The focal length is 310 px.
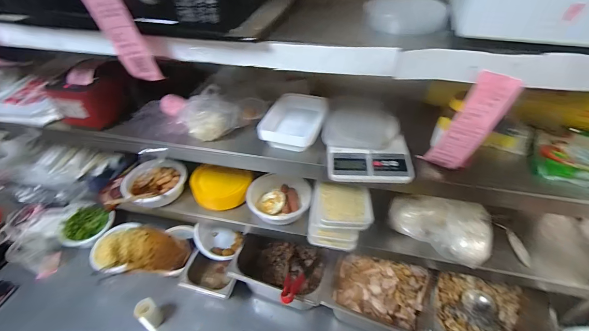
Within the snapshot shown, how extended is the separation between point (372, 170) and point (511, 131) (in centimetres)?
30.0

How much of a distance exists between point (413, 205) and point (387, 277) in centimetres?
24.7

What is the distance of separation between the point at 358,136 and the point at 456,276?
574 millimetres

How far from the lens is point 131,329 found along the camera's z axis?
2.784 feet

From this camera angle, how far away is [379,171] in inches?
22.98

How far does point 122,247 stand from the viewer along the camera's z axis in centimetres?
96.4

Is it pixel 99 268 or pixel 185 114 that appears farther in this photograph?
pixel 99 268

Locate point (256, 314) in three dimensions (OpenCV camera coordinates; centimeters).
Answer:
(-11.3, 44.3, 91.1)

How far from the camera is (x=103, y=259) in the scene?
925 mm

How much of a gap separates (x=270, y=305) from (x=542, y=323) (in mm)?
727

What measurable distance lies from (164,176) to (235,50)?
555 millimetres

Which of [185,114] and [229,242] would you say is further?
[229,242]

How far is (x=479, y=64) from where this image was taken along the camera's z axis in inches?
16.46

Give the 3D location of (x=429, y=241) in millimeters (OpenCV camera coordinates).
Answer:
(314, 176, 715)

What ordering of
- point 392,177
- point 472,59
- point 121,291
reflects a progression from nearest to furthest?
point 472,59
point 392,177
point 121,291

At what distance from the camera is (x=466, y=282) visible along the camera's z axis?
2.906 ft

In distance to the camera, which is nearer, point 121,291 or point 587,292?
point 587,292

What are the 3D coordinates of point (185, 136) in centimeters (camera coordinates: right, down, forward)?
(-24.0, -6.3, 67.4)

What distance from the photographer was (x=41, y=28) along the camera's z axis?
24.43 inches

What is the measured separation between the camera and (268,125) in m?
0.66

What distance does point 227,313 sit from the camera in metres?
0.88

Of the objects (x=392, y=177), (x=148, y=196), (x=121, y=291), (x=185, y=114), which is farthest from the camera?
(x=121, y=291)

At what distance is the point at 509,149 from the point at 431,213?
0.706 feet
